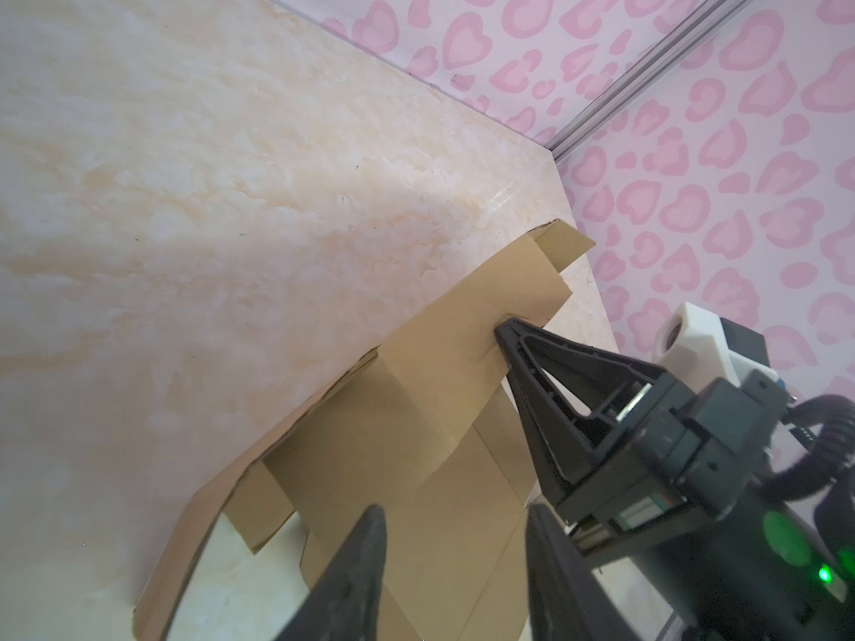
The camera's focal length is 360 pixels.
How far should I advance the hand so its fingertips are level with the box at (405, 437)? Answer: 4.5 cm
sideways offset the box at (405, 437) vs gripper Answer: 1.8 cm left
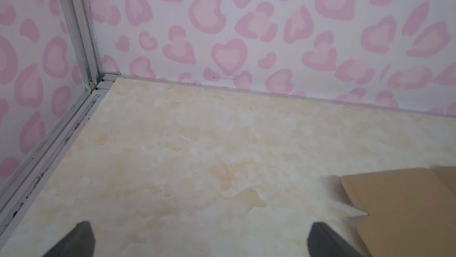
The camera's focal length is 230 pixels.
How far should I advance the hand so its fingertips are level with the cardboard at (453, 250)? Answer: 10.0 cm
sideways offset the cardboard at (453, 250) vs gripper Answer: 29.7 cm right
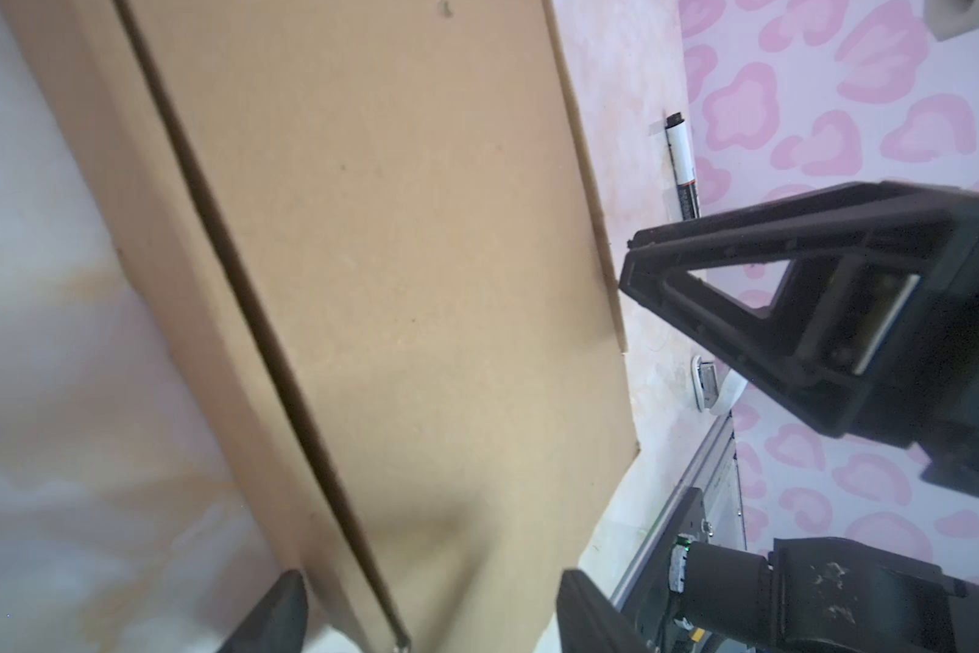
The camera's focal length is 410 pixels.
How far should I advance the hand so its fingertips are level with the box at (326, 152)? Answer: 2.9 cm
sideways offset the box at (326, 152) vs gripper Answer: 2.0 cm left
